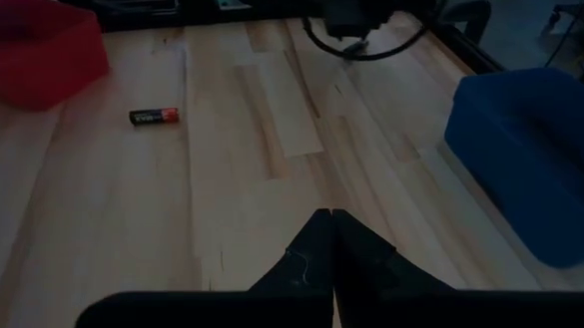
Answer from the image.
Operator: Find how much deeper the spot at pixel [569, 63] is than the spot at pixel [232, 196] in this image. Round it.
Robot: Approx. 185 centimetres
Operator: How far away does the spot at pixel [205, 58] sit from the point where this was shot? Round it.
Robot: Approx. 45 centimetres
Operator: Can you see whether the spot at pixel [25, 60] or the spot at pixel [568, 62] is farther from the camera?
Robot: The spot at pixel [568, 62]
